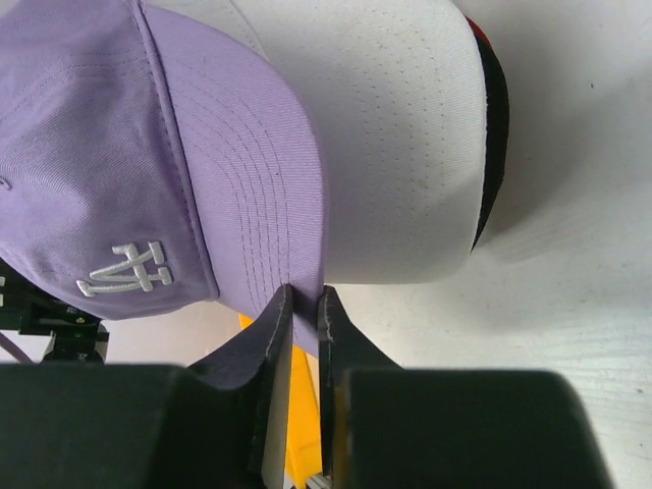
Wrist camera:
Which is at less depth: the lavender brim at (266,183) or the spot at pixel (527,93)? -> the lavender brim at (266,183)
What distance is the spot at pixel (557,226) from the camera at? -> 0.203 meters from the camera.
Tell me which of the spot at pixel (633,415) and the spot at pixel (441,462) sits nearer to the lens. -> The spot at pixel (441,462), by the look of it.
